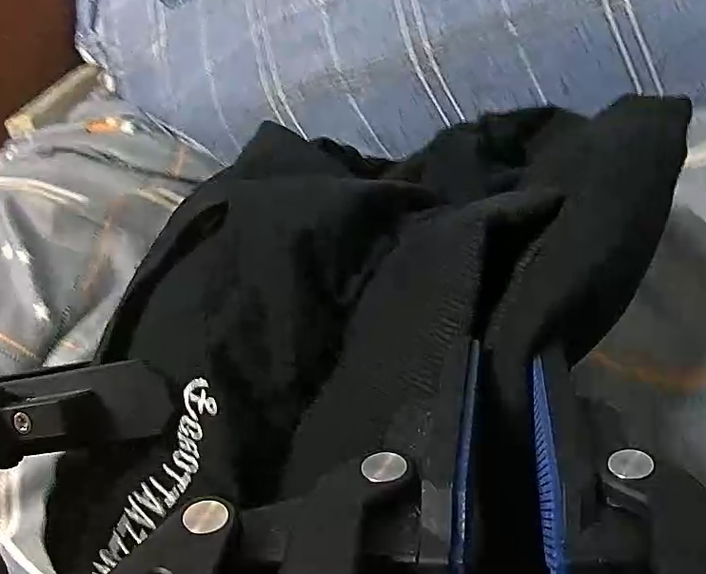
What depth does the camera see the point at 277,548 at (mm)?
73 mm
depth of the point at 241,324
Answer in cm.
15.5 cm
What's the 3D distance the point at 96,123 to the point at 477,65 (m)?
0.439 m
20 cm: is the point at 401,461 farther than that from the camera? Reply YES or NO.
NO
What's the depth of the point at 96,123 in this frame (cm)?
60.9 cm
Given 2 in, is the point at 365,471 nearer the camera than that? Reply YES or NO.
NO
